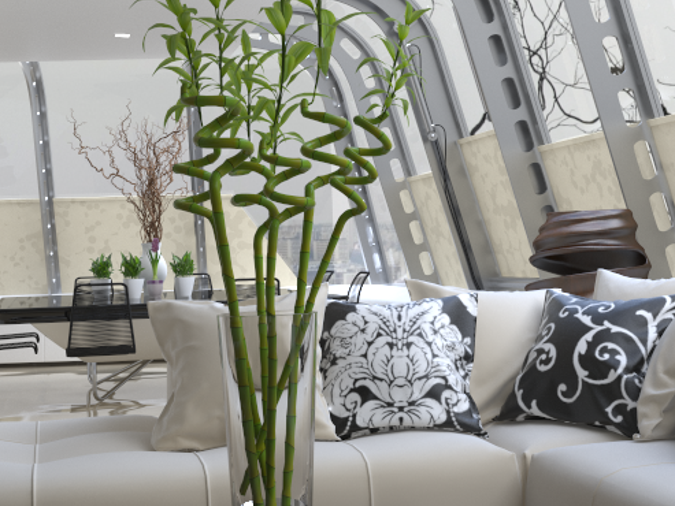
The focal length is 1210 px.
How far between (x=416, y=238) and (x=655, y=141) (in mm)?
4965

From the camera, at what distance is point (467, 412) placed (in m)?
3.83

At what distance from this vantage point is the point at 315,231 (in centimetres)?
1288

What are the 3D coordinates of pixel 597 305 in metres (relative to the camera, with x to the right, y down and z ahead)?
(0.86, 0.17, 3.96)

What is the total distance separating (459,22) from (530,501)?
197 inches

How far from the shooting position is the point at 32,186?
41.9 ft

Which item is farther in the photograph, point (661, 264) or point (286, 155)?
point (286, 155)

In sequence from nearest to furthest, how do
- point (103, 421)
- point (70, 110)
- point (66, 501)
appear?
1. point (66, 501)
2. point (103, 421)
3. point (70, 110)

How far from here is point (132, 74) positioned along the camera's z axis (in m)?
12.4

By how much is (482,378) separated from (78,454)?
1318mm

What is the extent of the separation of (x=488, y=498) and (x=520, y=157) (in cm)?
469

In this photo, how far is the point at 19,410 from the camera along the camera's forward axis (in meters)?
8.89

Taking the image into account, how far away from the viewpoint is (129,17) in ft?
30.4

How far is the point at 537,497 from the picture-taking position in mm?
3470

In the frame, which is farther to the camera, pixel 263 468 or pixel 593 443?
pixel 593 443

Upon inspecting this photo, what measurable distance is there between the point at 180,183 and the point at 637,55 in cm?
711

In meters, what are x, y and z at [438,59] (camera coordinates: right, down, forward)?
(0.79, -1.50, 9.34)

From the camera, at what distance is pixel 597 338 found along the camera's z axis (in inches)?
151

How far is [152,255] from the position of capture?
997cm

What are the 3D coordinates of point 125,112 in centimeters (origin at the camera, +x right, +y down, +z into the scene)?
(-217, -144, 1254)

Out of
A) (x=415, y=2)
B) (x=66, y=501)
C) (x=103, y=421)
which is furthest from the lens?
(x=415, y=2)

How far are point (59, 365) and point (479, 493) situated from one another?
9.69 meters

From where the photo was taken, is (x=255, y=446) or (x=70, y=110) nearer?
(x=255, y=446)
